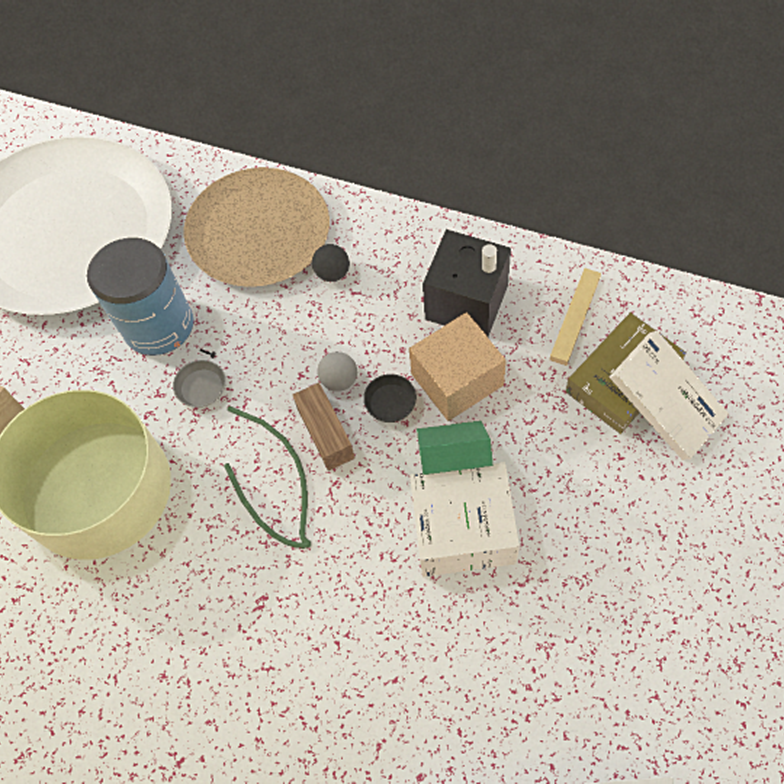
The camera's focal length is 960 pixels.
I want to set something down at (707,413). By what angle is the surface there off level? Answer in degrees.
27
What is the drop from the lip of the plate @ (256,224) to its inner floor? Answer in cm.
1
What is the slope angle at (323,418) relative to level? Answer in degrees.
0
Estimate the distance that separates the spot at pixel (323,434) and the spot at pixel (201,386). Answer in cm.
15
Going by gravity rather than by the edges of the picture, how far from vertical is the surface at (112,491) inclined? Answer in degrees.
90
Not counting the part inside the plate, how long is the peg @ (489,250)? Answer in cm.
3
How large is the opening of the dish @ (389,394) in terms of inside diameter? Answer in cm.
5
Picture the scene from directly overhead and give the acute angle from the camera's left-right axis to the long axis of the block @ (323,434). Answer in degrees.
64
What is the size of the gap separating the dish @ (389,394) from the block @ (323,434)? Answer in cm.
3
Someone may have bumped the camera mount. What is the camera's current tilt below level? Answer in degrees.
64
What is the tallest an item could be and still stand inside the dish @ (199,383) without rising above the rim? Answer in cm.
1
